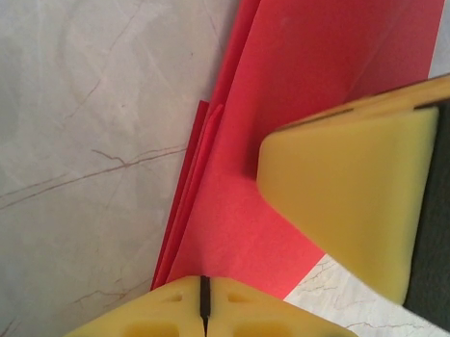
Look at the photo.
(1) Does the ray from the fingers go within 47 millimeters of the red paper at (346, 17)?
Solution: no
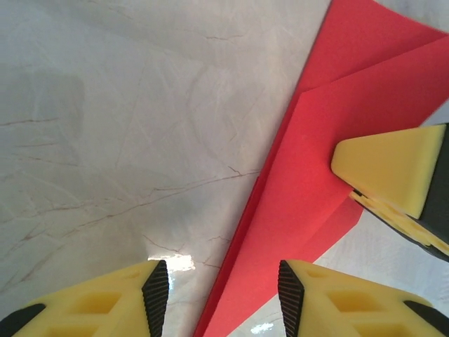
(2) Does the ray from the fingers go within 20 millimeters of the red paper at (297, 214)?
Solution: no
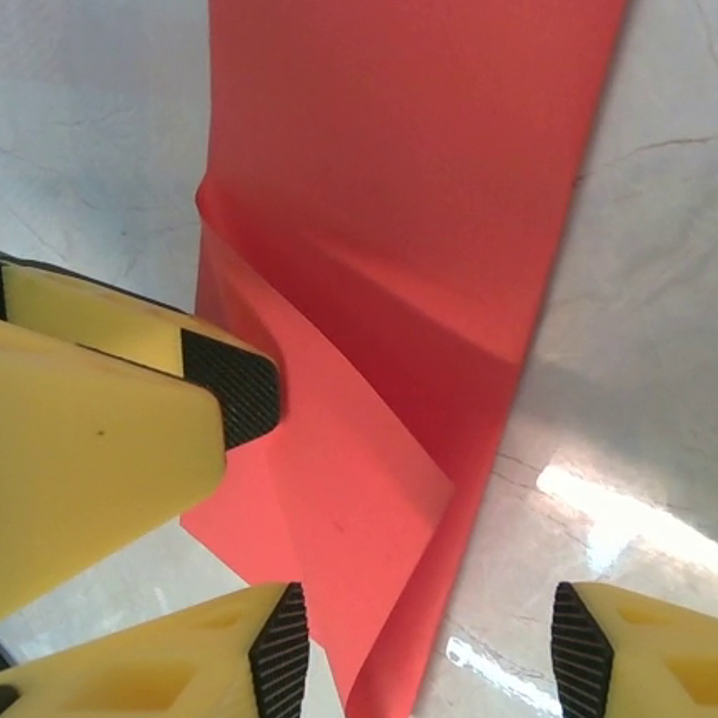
(3) Does the ray from the fingers go within 27 millimeters of the red sheet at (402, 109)?
Solution: no
